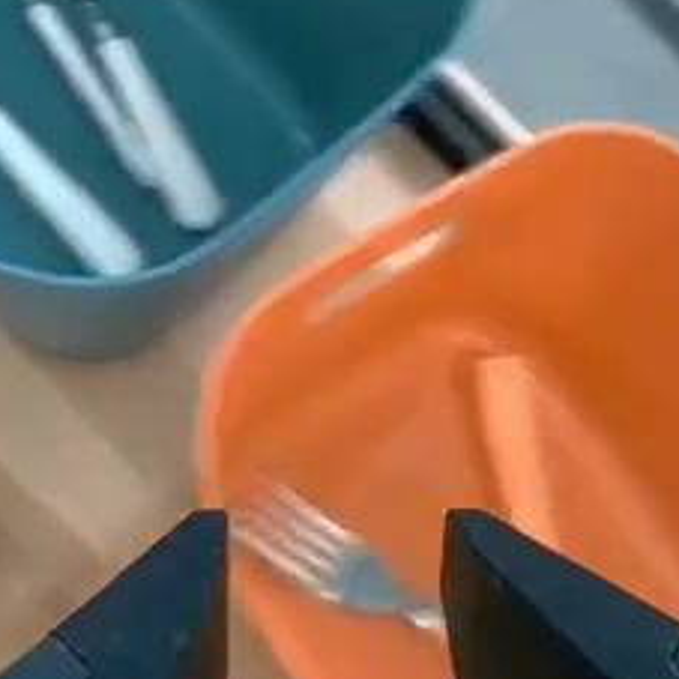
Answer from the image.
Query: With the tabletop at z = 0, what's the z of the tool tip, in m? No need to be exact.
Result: 0.24 meters.
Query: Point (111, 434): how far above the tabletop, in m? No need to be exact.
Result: 0.00 meters.
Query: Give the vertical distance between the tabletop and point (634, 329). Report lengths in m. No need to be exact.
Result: 0.06 meters.
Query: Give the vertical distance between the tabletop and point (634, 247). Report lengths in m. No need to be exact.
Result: 0.08 meters.
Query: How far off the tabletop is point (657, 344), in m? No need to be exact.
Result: 0.06 meters.
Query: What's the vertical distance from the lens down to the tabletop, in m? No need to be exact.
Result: 0.35 meters.
